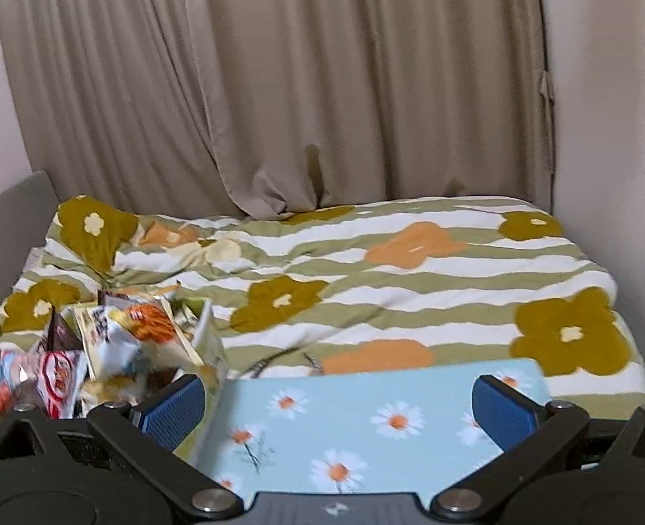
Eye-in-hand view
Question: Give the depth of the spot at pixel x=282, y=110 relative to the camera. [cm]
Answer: 138 centimeters

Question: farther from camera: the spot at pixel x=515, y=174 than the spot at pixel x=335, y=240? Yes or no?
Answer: yes

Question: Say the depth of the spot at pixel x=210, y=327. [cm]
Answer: 50 centimeters

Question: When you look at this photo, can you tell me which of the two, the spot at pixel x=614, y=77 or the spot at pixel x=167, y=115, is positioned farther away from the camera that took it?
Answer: the spot at pixel x=167, y=115

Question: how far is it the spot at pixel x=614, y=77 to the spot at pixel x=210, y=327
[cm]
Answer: 114 centimeters

